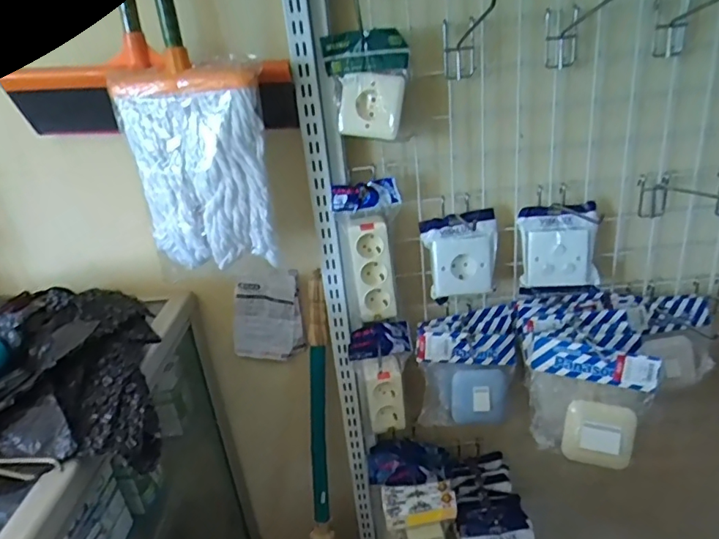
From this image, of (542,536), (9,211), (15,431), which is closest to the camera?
(15,431)

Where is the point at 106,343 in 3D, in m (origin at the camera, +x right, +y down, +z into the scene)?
(-0.296, 0.087, 0.607)

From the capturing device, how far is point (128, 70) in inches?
25.77

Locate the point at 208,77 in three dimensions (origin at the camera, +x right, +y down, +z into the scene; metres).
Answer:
(-0.181, -0.231, 0.622)

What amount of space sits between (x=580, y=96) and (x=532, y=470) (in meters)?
0.81

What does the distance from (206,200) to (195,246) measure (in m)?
0.07

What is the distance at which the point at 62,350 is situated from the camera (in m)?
0.58

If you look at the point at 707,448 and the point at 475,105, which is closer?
the point at 475,105

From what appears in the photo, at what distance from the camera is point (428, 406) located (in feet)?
2.55

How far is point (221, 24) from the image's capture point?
2.361ft

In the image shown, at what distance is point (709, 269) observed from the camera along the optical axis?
0.87m

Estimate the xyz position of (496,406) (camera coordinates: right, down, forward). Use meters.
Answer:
(0.202, 0.201, 0.763)

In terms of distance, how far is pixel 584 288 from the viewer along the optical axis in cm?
80.5

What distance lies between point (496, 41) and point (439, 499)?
2.226 feet

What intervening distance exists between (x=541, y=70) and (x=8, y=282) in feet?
3.06

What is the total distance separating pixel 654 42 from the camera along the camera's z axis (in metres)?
0.75

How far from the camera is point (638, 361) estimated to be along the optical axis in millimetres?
648

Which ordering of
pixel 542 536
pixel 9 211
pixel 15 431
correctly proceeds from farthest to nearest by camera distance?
pixel 542 536, pixel 9 211, pixel 15 431

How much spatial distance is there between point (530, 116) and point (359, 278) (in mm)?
351

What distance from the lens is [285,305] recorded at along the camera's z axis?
882mm

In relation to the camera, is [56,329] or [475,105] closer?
[56,329]

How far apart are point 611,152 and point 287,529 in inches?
39.11

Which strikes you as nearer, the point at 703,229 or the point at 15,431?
the point at 15,431
